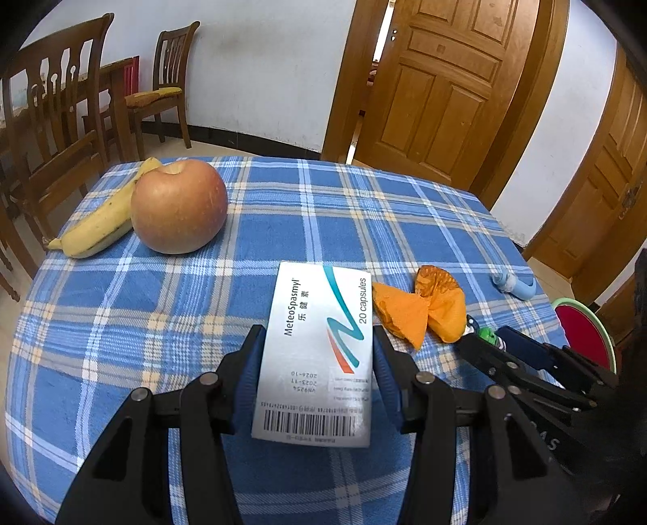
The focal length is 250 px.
**Question:** Which is closest to the camera between pixel <417, 316> and pixel <339, 262>?
**Answer:** I'd say pixel <417, 316>.

**Question:** Which is closest to the camera between pixel <213, 301> and pixel <481, 115>?
**Answer:** I'd say pixel <213, 301>.

**Question:** Which is closest to the camera between pixel <462, 194> and pixel <358, 229>?
**Answer:** I'd say pixel <358, 229>.

**Question:** Give the depth of pixel <380, 213> relative to the camera.
**Answer:** Depth: 24.6 centimeters.

**Question:** Estimate the real-world distance between pixel <462, 194> and pixel <417, 316>.
**Answer:** Straight line: 29.5 centimeters.

